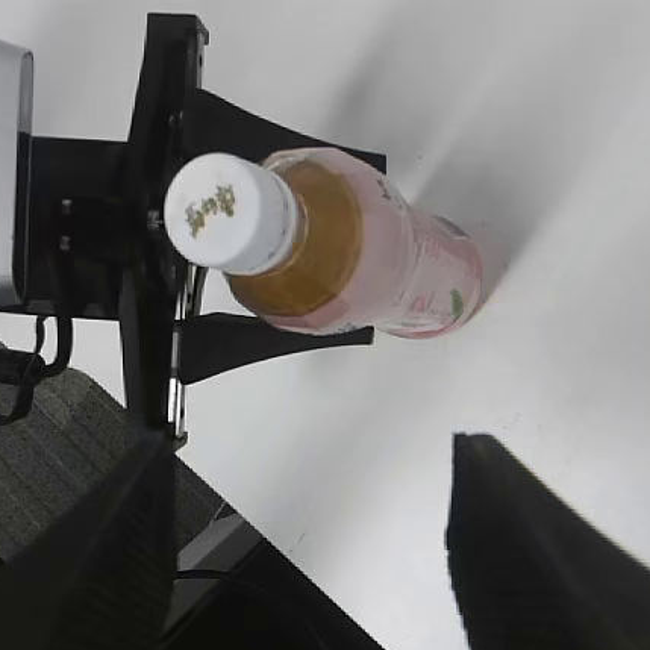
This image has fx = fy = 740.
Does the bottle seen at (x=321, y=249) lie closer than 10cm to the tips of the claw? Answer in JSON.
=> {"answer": false}
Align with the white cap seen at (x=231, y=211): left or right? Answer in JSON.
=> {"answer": "left"}
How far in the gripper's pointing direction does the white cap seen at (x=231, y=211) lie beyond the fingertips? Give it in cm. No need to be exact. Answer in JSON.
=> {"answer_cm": 10}
